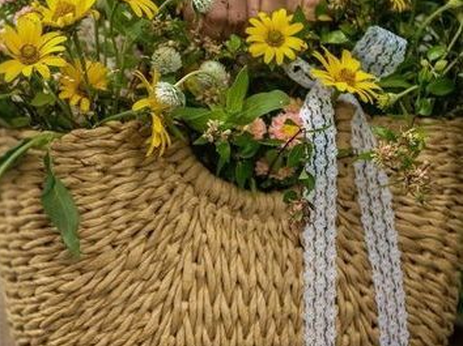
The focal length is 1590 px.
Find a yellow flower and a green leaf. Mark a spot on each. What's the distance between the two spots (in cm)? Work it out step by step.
Yellow flower: at (154, 112), depth ≈ 111.1 cm
Green leaf: at (60, 208), depth ≈ 112.6 cm
Gap in the image plane ≈ 9.5 cm
Depth gap = 112.6 - 111.1 = 1.5 cm
Straight-line distance = √(gap in the image plane² + depth gap²) = √(9.5² + 1.5²) = 9.6 cm
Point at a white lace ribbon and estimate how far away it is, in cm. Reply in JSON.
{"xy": [385, 276], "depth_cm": 114.7}
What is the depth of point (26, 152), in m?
1.162
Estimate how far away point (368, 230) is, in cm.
115.6
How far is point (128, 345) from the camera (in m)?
1.116
